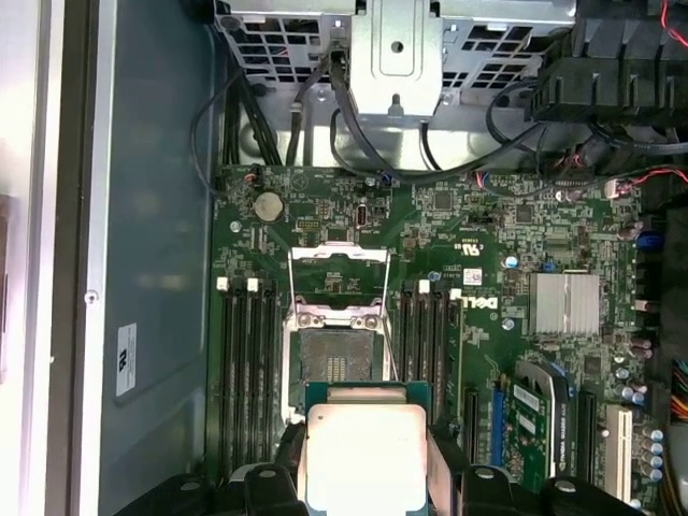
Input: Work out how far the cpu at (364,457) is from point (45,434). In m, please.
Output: Approximately 0.114 metres
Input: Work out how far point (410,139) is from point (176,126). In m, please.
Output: Approximately 0.164 metres
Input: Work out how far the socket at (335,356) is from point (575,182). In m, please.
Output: Approximately 0.210 metres
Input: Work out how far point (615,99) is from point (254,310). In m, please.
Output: Approximately 0.252 metres
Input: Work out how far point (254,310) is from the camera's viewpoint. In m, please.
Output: Approximately 0.298 metres
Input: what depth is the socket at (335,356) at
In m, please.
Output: Approximately 0.299 metres
